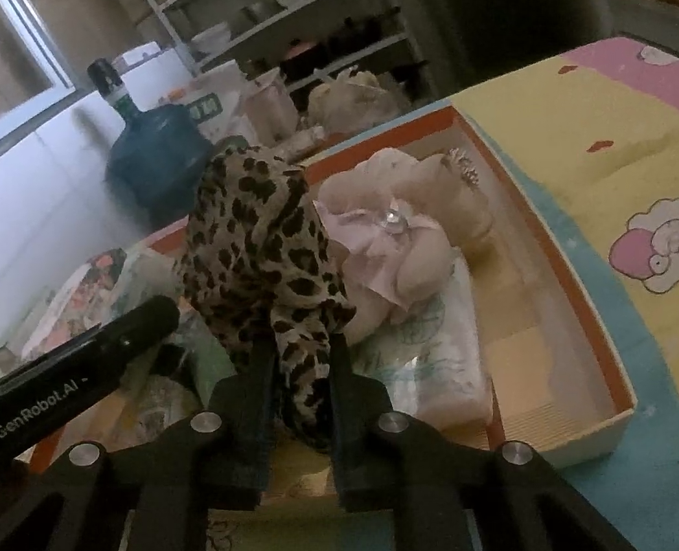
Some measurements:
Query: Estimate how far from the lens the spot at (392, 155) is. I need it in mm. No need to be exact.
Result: ~234mm
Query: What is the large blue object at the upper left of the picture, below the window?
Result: A large water bottle
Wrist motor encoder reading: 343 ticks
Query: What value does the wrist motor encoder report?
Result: 343 ticks
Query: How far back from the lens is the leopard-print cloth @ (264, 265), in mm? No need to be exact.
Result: ~106mm
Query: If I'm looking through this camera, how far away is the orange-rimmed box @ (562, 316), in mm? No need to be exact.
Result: ~136mm
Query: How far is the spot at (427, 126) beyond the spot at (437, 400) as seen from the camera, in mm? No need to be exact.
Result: ~132mm
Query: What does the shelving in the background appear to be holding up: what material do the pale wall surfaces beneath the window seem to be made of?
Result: Glazed ceramic tile
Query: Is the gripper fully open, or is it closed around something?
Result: The gripper is closed around a piece of fabric.
